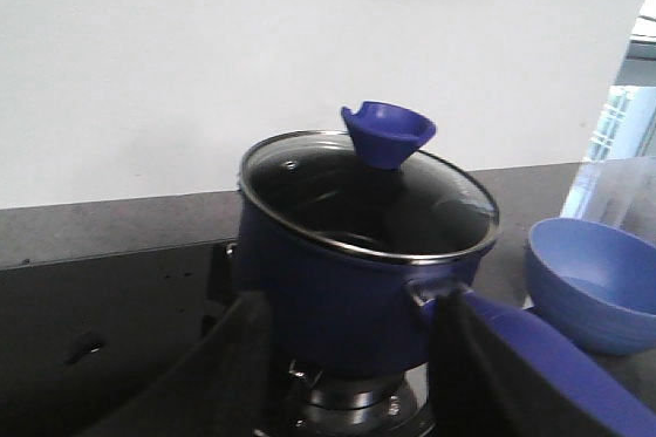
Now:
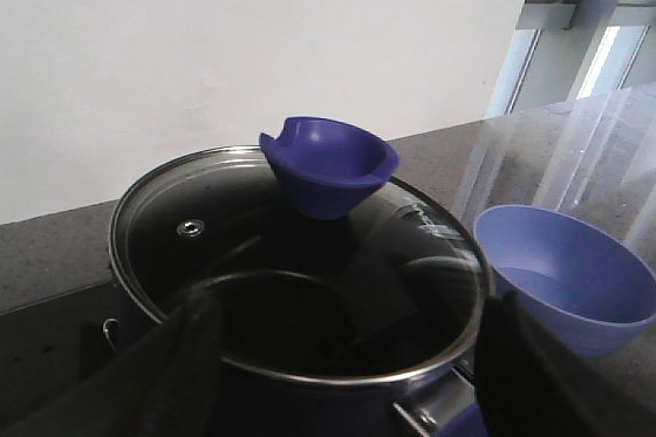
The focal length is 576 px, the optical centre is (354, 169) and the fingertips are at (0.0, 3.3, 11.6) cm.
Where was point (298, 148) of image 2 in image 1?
[368, 120]
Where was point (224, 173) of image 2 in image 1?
[320, 149]
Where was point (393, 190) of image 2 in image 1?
[434, 162]
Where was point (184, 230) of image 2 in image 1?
[285, 165]
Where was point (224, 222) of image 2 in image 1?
[314, 176]
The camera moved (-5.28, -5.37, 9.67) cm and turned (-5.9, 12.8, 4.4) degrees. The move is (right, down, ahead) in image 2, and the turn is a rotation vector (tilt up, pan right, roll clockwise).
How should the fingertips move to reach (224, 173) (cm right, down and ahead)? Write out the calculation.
In image 1: (320, 149)
Lens distortion: small
Without the rotation = (320, 149) rotated by (5.9, -12.8, -4.4) degrees = (182, 95)
Disparity in y = 95 - 173 = -78 px
Pixels from centre = 95 - 169 = -74 px
Depth = (focal length * move down - pixels from centre * move ahead) / disparity = (576 * (-5.37) - (-74) * 9.67) / (-78) = (-3093.12 - (-715.58)) / (-78) = -2377.54 / (-78) = 30.5 cm
Right of the camera = (x - centre x) * depth / focal length = (224 - 354) * 30.5 / 576 = -6.9 cm
Down from the camera = (y - centre y) * depth / focal length = (173 - 169) * 30.5 / 576 = 0.2 cm
Offset = (right, down, depth) - fingertips = (-6.9, 0.2, 30.5) - (0.0, 3.3, 11.6) = (-6.9, -3.1, 18.9) cm
Between the fingers? no
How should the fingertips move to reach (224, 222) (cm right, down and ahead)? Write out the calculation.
In image 1: (314, 176)
Lens distortion: small
Without the rotation = (314, 176) rotated by (5.9, -12.8, -4.4) degrees = (178, 124)
Disparity in y = 124 - 222 = -98 px
Pixels from centre = 124 - 169 = -45 px
Depth = (focal length * move down - pixels from centre * move ahead) / disparity = (576 * (-5.37) - (-45) * 9.67) / (-98) = (-3093.12 - (-435.15)) / (-98) = -2657.97 / (-98) = 27.1 cm
Right of the camera = (x - centre x) * depth / focal length = (224 - 354) * 27.1 / 576 = -6.1 cm
Down from the camera = (y - centre y) * depth / focal length = (222 - 169) * 27.1 / 576 = 2.5 cm
Offset = (right, down, depth) - fingertips = (-6.1, 2.5, 27.1) - (0.0, 3.3, 11.6) = (-6.1, -0.8, 15.5) cm
Between the fingers? no
